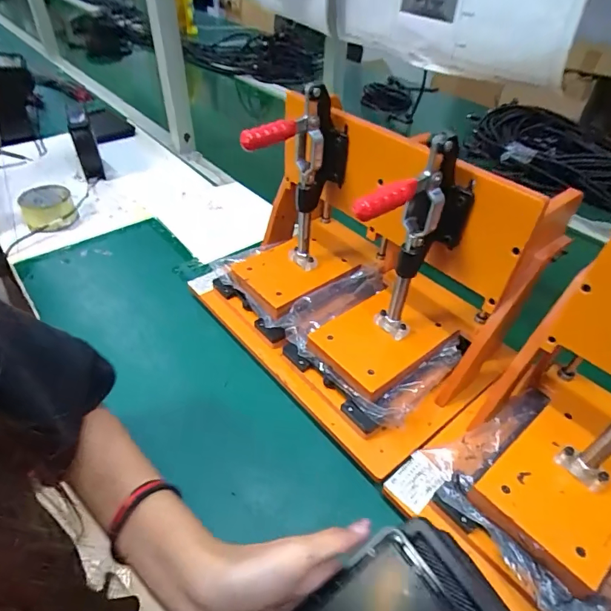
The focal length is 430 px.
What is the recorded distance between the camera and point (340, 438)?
0.446 m

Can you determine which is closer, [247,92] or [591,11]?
[591,11]

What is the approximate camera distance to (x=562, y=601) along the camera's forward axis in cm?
32.5

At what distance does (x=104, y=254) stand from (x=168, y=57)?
44.5cm

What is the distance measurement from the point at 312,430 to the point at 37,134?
1042 mm

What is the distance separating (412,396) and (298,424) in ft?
0.423

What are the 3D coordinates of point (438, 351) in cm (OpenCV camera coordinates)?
(15.4, 5.4, 50.1)

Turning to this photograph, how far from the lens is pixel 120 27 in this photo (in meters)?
1.933

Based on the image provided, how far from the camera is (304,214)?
53.1 cm

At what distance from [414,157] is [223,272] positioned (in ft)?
0.983

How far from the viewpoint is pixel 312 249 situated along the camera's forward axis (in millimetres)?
613

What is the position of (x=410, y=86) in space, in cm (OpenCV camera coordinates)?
(32.5, -68.2, 137.1)

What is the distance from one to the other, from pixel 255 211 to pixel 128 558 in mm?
658

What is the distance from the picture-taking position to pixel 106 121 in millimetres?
1068

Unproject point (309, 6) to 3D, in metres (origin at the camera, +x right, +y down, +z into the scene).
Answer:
(0.004, -0.369, 0.541)

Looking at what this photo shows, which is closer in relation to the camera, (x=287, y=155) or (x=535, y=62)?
(x=535, y=62)

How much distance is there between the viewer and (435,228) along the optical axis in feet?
1.326

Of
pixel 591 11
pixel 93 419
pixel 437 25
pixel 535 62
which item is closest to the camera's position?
pixel 93 419

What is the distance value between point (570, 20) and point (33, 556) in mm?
635

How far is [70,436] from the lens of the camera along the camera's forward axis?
0.354 metres

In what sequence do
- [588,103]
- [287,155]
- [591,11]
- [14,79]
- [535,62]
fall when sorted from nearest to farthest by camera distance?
[535,62] → [287,155] → [591,11] → [14,79] → [588,103]

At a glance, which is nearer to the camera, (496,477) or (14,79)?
(496,477)

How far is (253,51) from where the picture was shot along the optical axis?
1.519 meters
